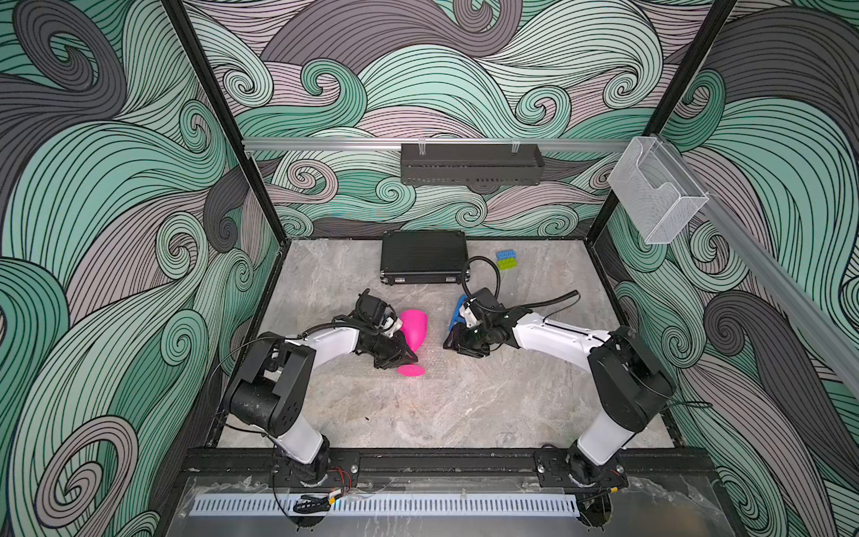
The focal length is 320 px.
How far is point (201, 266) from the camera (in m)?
0.84
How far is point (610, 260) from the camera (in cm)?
116.8
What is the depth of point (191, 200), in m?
0.80
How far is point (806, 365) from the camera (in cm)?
57.8
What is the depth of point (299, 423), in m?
0.55
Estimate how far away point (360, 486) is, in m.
0.73
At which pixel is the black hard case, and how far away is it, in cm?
(430, 251), 120.3 cm
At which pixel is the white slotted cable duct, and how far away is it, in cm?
(340, 505), 71.1 cm
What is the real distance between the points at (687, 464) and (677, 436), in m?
0.08
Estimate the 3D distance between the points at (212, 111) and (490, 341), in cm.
94.6
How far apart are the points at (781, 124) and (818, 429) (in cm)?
55.4
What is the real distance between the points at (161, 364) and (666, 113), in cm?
139.7
